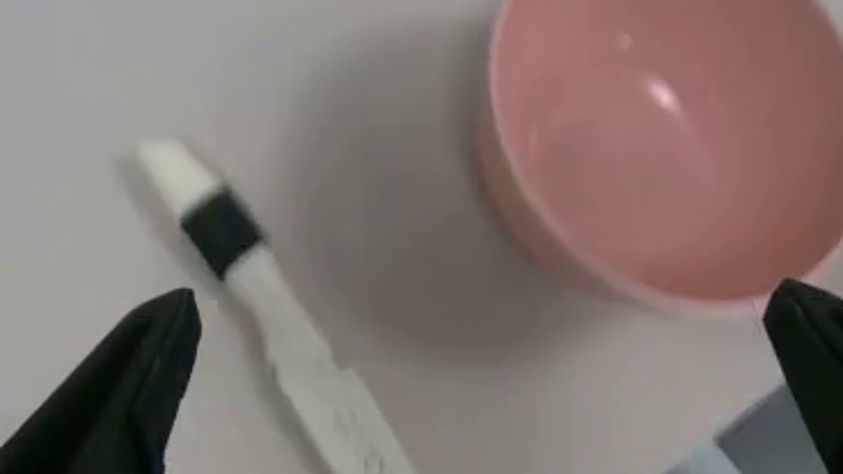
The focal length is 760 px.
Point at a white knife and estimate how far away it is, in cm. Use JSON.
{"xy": [314, 381], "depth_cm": 28.6}
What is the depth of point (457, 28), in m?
0.33
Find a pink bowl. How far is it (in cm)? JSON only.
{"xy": [672, 111], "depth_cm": 33.0}
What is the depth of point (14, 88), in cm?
28.4
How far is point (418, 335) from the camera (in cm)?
30.7
